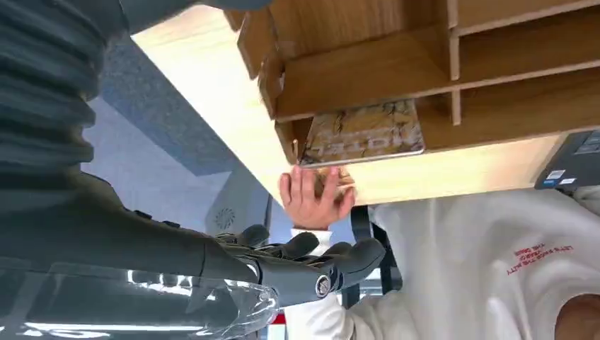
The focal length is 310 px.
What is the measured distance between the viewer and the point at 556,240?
59.3 centimetres

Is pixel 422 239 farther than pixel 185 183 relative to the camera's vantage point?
No

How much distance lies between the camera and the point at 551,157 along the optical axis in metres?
0.42

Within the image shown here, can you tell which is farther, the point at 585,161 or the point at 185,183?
the point at 185,183

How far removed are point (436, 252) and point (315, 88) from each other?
0.59 metres

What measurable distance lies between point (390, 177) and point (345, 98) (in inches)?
12.92

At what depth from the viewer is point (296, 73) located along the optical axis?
201 mm

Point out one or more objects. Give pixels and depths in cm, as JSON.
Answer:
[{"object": "marbled card", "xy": [364, 135], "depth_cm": 14.9}]

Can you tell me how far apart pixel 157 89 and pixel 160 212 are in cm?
131.7

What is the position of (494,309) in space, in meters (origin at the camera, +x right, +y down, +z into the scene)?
(0.360, 0.255, 0.563)

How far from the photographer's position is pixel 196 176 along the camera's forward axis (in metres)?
1.89

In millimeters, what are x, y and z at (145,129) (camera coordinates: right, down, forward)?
(-769, -209, 1511)

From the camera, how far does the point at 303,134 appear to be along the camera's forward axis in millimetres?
214

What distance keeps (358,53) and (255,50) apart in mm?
65

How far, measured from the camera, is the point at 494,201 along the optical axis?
2.155ft

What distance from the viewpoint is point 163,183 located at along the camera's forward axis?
6.421 ft

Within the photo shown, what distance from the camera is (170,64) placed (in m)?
0.30

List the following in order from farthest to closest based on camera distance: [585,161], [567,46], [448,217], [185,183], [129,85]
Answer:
[185,183], [129,85], [448,217], [585,161], [567,46]
